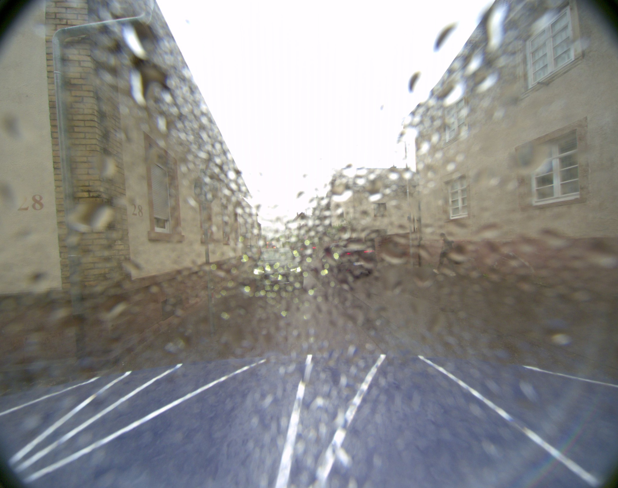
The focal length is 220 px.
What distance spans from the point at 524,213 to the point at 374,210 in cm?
1544

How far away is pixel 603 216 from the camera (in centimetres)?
430

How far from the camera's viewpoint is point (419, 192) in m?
10.1

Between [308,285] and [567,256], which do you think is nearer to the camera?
[567,256]

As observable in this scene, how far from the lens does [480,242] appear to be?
707cm

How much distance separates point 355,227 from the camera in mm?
20619

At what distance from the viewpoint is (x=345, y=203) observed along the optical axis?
75.0ft

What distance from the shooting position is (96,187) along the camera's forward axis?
2950 millimetres

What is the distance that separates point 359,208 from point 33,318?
20.2 m

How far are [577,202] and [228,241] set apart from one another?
11.6 meters

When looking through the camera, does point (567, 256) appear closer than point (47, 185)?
No

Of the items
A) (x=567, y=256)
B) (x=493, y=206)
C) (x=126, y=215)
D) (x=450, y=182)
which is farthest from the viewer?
(x=450, y=182)

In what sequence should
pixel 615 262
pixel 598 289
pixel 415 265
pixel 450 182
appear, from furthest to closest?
pixel 415 265 > pixel 450 182 > pixel 598 289 > pixel 615 262

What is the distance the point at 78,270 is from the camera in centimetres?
283

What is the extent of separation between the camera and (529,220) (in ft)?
18.3

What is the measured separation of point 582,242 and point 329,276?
7.86m

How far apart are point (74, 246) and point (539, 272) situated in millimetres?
9166

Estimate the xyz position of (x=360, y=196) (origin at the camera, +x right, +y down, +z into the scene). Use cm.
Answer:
(480, -476, 2071)

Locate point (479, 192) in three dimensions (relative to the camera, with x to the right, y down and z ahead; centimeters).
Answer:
(545, -172, 697)

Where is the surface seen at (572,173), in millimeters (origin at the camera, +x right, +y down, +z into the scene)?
(5886, -1623, 4862)

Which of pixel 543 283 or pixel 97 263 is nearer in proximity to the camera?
pixel 97 263

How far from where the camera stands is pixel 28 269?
2787 millimetres

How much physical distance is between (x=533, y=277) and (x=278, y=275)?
6892mm
